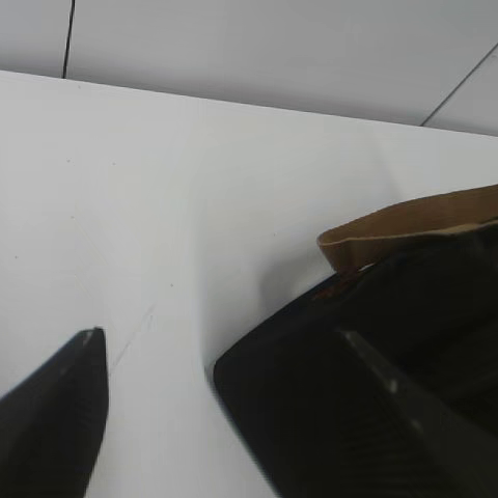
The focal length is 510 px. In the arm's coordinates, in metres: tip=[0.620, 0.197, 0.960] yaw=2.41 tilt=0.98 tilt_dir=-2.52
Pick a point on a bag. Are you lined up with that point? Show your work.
Bag: pixel (457, 301)
Going straight down, the gripper lands at: (105, 473)
Gap right in the image ≈ 0.089 m
Gap up in the image ≈ 0.036 m
Image right, in the arm's axes = (cos(yaw), sin(yaw)) = (cos(2.41), sin(2.41)) = (-0.744, 0.668)
Image up, in the arm's axes = (-sin(yaw), cos(yaw)) = (-0.668, -0.744)
Move = gap right * image right + gap up * image up = 0.089 * (-0.744, 0.668) + 0.036 * (-0.668, -0.744) = (-0.090, 0.033) m
Target = tip + move = (0.620, 0.197) + (-0.090, 0.033) = (0.530, 0.230) m
Distance to move = sqrt((-0.090)^2 + 0.033^2) = 0.096 m
Lined up (within 0.02 m)? 0.096 >= 0.02, so no
